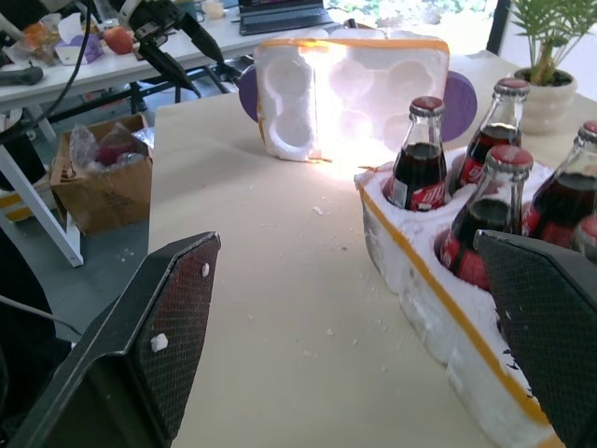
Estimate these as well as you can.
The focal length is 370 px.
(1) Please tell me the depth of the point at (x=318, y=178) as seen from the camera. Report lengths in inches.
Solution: 22.3 in.
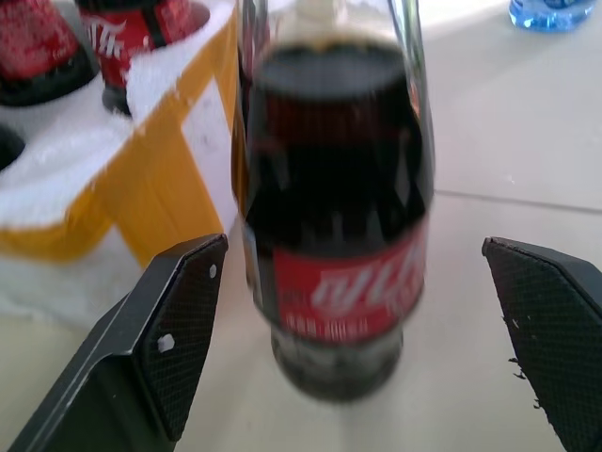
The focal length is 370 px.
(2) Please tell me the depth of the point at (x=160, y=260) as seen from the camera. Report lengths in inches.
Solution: 3.0 in.
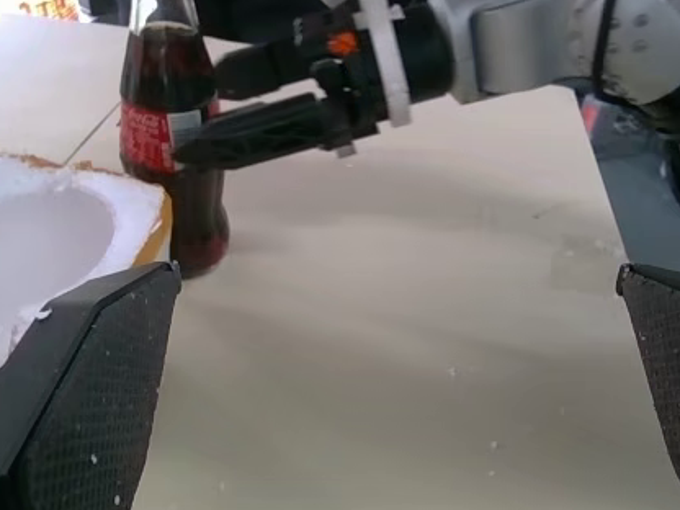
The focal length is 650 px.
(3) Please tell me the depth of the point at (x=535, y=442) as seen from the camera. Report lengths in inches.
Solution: 12.0 in.
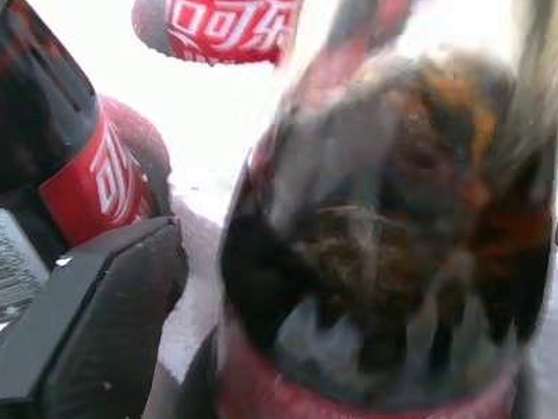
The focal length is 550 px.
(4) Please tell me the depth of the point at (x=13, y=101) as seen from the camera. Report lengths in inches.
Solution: 3.8 in.
